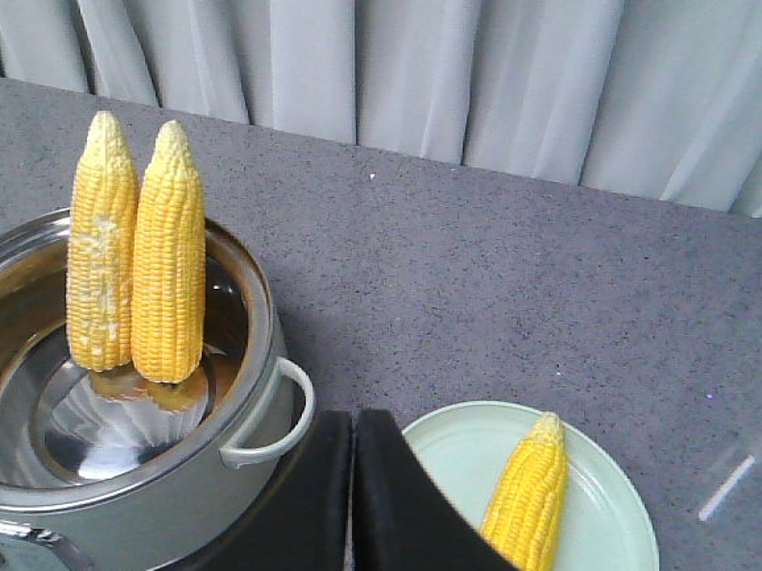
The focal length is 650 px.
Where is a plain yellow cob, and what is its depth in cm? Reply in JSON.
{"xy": [521, 524], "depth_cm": 41.4}
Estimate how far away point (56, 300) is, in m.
0.498
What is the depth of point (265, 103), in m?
0.754
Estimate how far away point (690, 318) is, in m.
0.582
